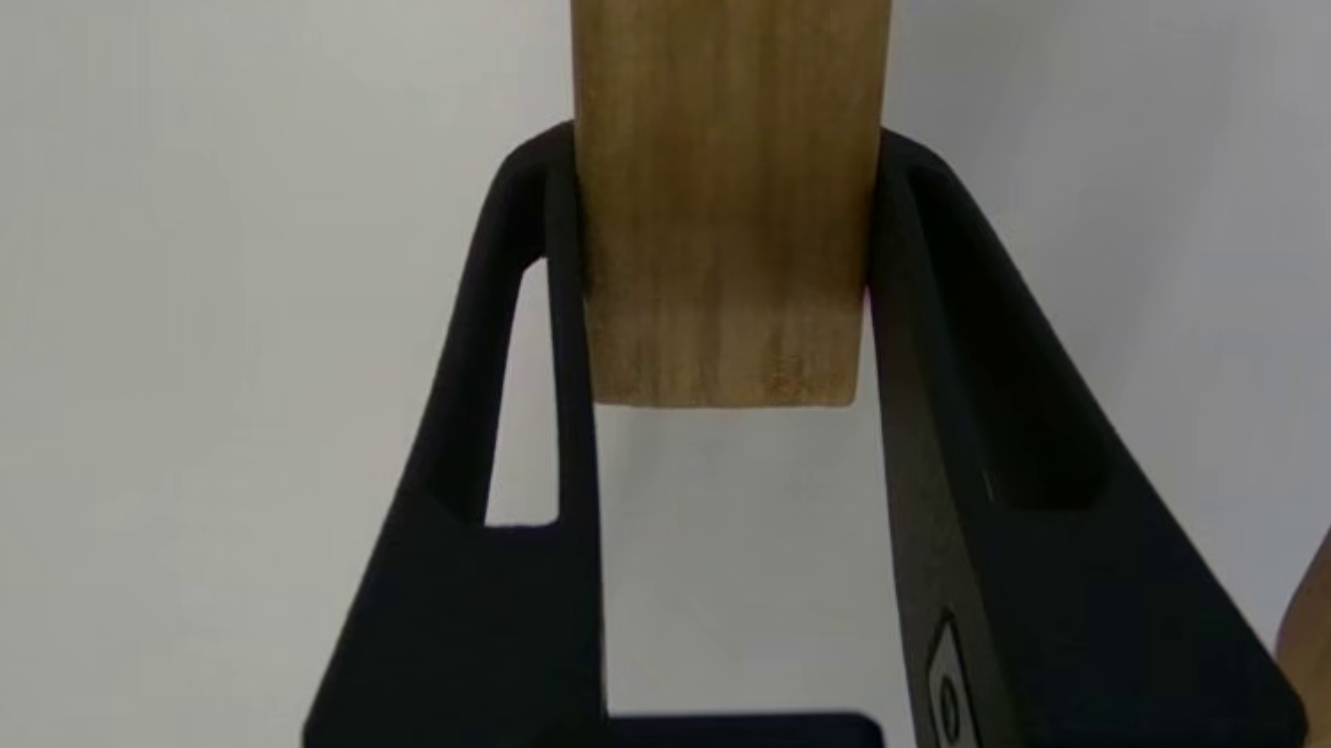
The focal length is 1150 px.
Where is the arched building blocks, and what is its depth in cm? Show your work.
Pixel: (731, 75)
Endpoints: (574, 97), (882, 97)
Apparent size = 882 − 574 = 308 px
Actual size ≈ 2.8 cm
Distance = focal length × actual size ÷ apparent size = 1150 × 2.8 ÷ 308 = 10.5 cm
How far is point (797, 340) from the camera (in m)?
0.116
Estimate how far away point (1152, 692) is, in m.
0.064
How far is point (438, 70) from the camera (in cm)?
21.2
